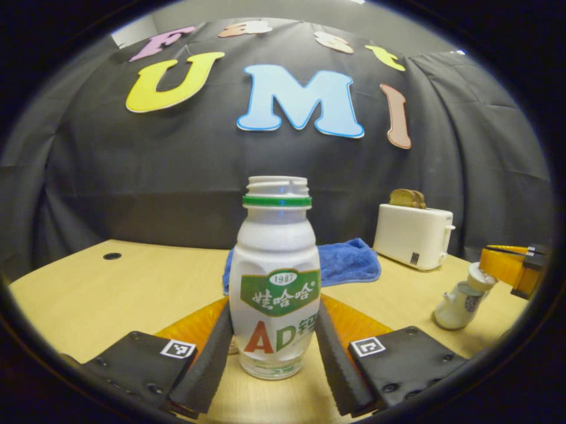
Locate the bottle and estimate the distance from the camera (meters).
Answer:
(276,283), 0.090 meters

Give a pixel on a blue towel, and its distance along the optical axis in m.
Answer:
(348, 262), 0.381 m

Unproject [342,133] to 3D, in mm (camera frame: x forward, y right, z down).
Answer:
(496, 177, -259)

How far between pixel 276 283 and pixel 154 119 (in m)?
0.62

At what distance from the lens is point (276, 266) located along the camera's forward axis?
0.297ft

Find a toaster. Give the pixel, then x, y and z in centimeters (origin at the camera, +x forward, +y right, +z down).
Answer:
(413, 235), at (39.7, 33.3, 6.6)

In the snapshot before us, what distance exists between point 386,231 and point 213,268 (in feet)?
1.59

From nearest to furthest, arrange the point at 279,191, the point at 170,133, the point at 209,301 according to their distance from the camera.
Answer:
the point at 279,191 < the point at 209,301 < the point at 170,133

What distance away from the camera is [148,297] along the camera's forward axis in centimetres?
23.8

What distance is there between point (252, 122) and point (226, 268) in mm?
419

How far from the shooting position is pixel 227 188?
1.594ft

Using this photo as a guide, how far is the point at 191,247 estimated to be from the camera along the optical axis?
515 millimetres

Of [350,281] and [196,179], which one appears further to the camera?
[196,179]

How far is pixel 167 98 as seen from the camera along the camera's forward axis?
40.4 centimetres

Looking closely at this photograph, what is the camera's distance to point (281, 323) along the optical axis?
93mm

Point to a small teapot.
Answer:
(458, 297)

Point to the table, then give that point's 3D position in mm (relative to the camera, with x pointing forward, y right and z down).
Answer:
(127, 283), at (260, -311, 164)

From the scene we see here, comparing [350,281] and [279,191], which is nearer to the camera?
[279,191]

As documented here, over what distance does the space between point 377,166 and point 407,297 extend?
44.5 cm

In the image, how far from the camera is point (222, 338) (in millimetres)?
85

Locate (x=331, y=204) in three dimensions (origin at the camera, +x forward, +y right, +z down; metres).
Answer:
(0.535, 0.138, -0.024)

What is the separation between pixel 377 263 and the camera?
37.6cm
